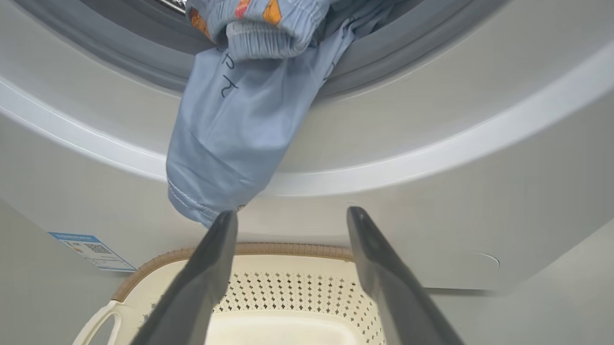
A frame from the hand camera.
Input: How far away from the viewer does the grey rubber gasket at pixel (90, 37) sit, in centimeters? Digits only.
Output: 19.0
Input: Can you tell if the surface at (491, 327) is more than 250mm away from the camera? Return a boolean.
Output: true
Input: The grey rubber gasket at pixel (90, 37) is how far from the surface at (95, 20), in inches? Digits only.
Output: 0.6
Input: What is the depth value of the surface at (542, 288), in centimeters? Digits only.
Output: 46.0
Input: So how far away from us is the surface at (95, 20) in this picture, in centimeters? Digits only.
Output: 18.1
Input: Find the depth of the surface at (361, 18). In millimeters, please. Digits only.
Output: 174
